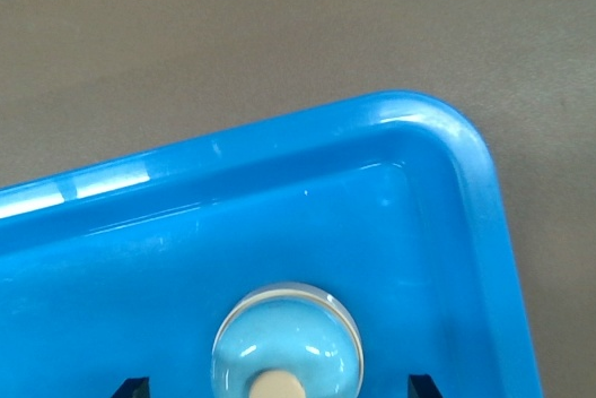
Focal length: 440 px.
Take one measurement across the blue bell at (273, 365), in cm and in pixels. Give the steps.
Actual size ≈ 5.7 cm
Endpoints: (212, 365), (362, 365)
Size in pixels = 362 - 212 = 150 px
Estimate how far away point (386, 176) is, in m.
0.183
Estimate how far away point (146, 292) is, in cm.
19.4
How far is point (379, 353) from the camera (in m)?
0.188
